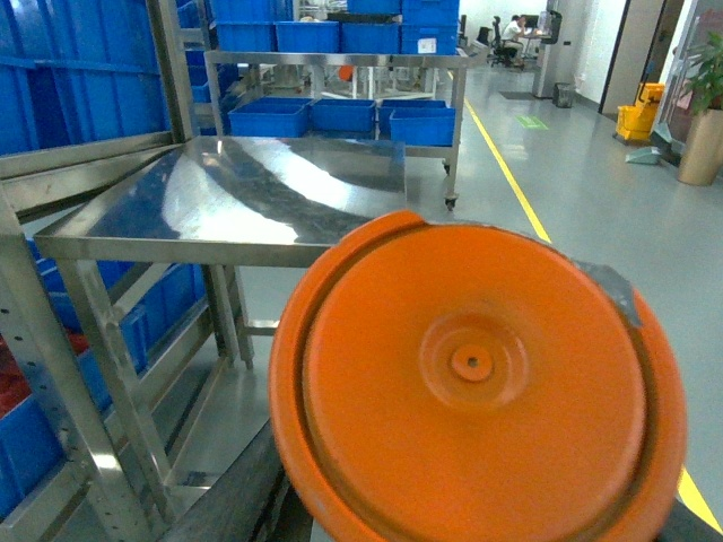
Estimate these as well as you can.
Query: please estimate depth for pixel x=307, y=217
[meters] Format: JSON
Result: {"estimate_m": 0.741}
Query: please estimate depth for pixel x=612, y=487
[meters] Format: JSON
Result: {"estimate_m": 0.064}
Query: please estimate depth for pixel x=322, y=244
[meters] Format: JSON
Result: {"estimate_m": 0.650}
